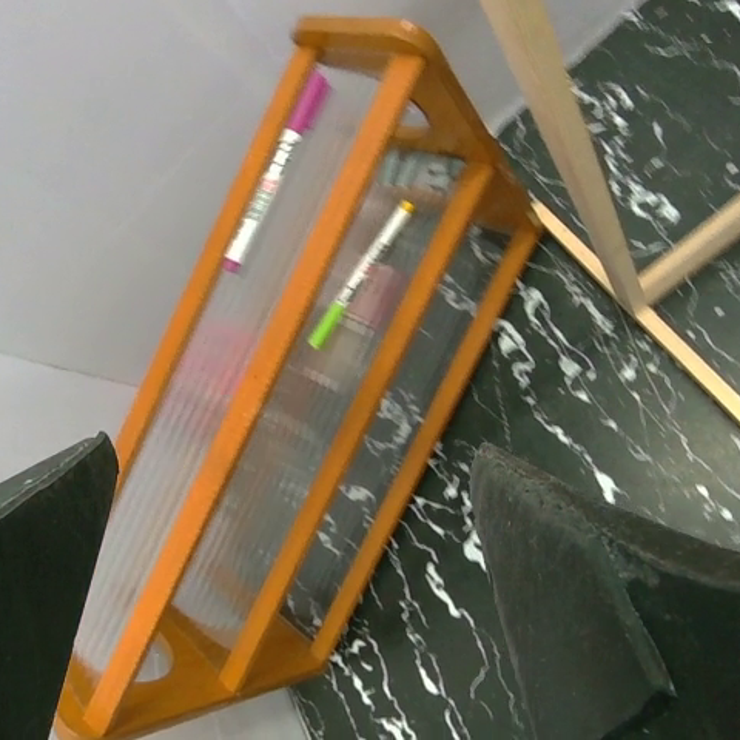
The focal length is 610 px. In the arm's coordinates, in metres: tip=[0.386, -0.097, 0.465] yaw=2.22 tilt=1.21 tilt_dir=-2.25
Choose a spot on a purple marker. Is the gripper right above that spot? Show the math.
Purple marker: pixel (315, 91)
Where the gripper would land: (582, 514)
Gap right in the picture ≈ -0.088 m
Gap up in the picture ≈ 0.260 m
Picture right, in the arm's axes = (cos(yaw), sin(yaw)) = (cos(2.22), sin(2.22)) = (-0.605, 0.797)
Picture up, in the arm's axes = (-sin(yaw), cos(yaw)) = (-0.797, -0.605)
Move = gap right * picture right + gap up * picture up = -0.088 * (-0.605, 0.797) + 0.260 * (-0.797, -0.605) = (-0.154, -0.227) m
Target = tip + move = (0.386, -0.097) + (-0.154, -0.227) = (0.232, -0.324) m
Distance to move = sqrt((-0.154)^2 + (-0.227)^2) = 0.274 m
Lined up (within 0.02 m)? 0.274 >= 0.02, so no
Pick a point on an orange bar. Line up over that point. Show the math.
Orange bar: pixel (472, 185)
Where the gripper would land: (582, 514)
Gap right in the picture ≈ -0.028 m
Gap up in the picture ≈ 0.242 m
Picture right, in the arm's axes = (cos(yaw), sin(yaw)) = (cos(2.22), sin(2.22)) = (-0.605, 0.797)
Picture up, in the arm's axes = (-sin(yaw), cos(yaw)) = (-0.797, -0.605)
Move = gap right * picture right + gap up * picture up = -0.028 * (-0.605, 0.797) + 0.242 * (-0.797, -0.605) = (-0.176, -0.169) m
Target = tip + move = (0.386, -0.097) + (-0.176, -0.169) = (0.210, -0.266) m
Distance to move = sqrt((-0.176)^2 + (-0.169)^2) = 0.244 m
Lined up to begin with (within 0.02 m)? 0.244 >= 0.02, so no
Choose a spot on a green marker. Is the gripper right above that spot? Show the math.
Green marker: pixel (329, 322)
Where the gripper would land: (582, 514)
Gap right in the picture ≈ -0.157 m
Gap up in the picture ≈ 0.154 m
Picture right, in the arm's axes = (cos(yaw), sin(yaw)) = (cos(2.22), sin(2.22)) = (-0.605, 0.797)
Picture up, in the arm's axes = (-sin(yaw), cos(yaw)) = (-0.797, -0.605)
Move = gap right * picture right + gap up * picture up = -0.157 * (-0.605, 0.797) + 0.154 * (-0.797, -0.605) = (-0.028, -0.218) m
Target = tip + move = (0.386, -0.097) + (-0.028, -0.218) = (0.358, -0.315) m
Distance to move = sqrt((-0.028)^2 + (-0.218)^2) = 0.220 m
Lined up (within 0.02 m)? 0.220 >= 0.02, so no
